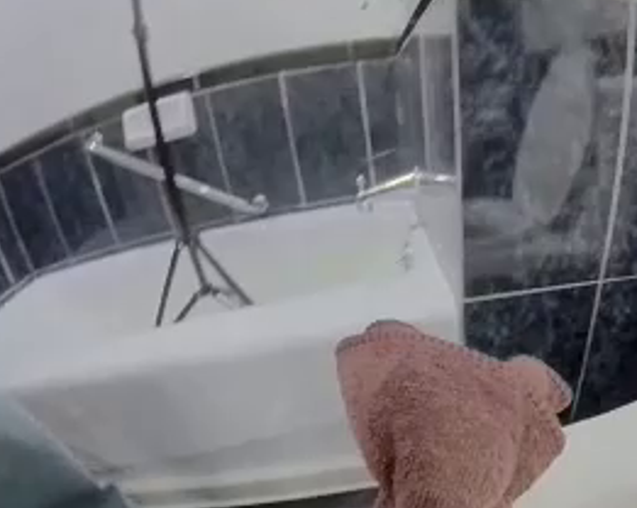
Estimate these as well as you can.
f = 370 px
[request] Out of point [220, 243] and point [301, 370], which is closer in?
[reply] Point [301, 370]
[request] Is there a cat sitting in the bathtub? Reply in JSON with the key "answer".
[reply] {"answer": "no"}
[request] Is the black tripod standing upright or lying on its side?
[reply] Standing upright
[request] What's the camera depth reading for point [540, 59]? Answer in centimeters.
[reply] 37.0 cm
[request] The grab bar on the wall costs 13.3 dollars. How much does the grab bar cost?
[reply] 13.3 dollars
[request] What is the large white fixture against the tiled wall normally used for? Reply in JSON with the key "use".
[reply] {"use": "bathing"}
[request] At what distance from the camera does the spot at [435, 433] appear? Answer in centimeters.
[reply] 8.7 cm
